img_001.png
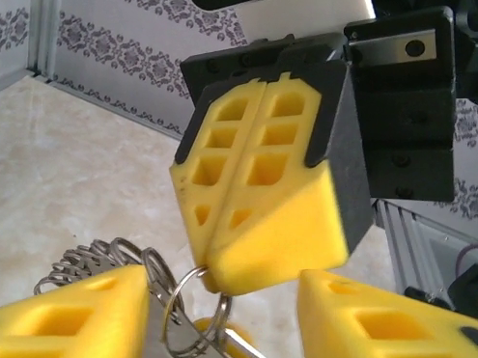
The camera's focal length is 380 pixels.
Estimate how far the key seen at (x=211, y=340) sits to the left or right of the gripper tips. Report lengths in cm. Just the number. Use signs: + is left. +0.3
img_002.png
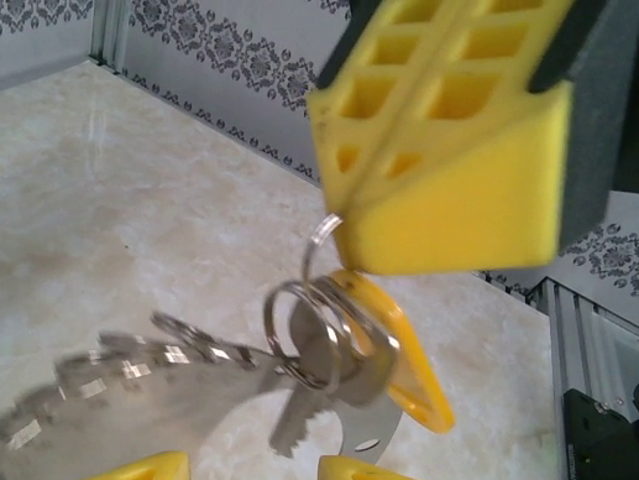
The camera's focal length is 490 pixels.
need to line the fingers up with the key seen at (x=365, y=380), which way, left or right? right
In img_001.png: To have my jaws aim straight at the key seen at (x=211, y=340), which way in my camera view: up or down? down
